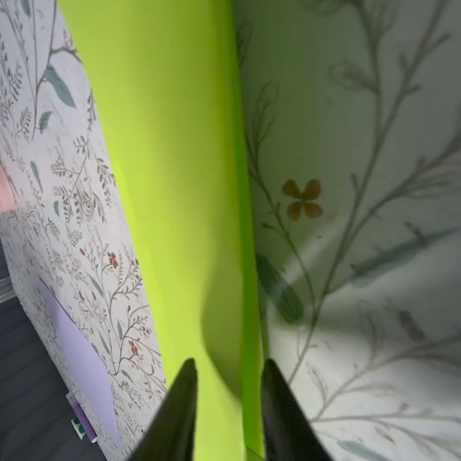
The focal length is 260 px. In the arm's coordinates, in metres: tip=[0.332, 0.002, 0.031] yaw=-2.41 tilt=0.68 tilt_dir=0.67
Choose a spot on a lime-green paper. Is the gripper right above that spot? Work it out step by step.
Lime-green paper: pixel (156, 50)
Going straight down, the gripper lands at: (250, 353)
Offset right in the image ≈ -0.051 m
Offset up in the image ≈ 0.101 m
Image right, in the arm's axes = (cos(yaw), sin(yaw)) = (cos(-2.41), sin(-2.41)) = (-0.744, -0.668)
Image up, in the arm's axes = (-sin(yaw), cos(yaw)) = (0.668, -0.744)
Move = offset right × image right + offset up × image up = -0.051 × (-0.744, -0.668) + 0.101 × (0.668, -0.744) = (0.105, -0.041) m
Goal = tip + move = (0.332, 0.002) + (0.105, -0.041) = (0.437, -0.039) m
Length of the move = √(0.105² + (-0.041)²) = 0.113 m
Lined up (within 0.02 m)? 0.113 ≥ 0.02, so no
